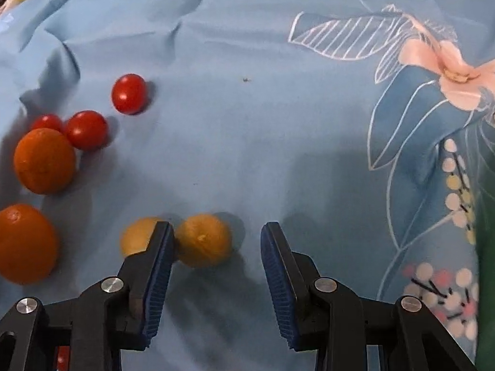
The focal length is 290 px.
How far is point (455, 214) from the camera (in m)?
0.092
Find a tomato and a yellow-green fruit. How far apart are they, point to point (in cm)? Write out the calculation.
Tomato: at (129, 90), depth ≈ 18.9 cm
Yellow-green fruit: at (203, 237), depth ≈ 12.1 cm
Gap across the image ≈ 9.4 cm
Depth gap = 18.9 - 12.1 = 6.8 cm
Total distance = √(gap across the image² + depth gap²) = √(9.4² + 6.8²) = 11.6 cm
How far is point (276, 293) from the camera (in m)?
0.089
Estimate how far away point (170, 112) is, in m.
0.195
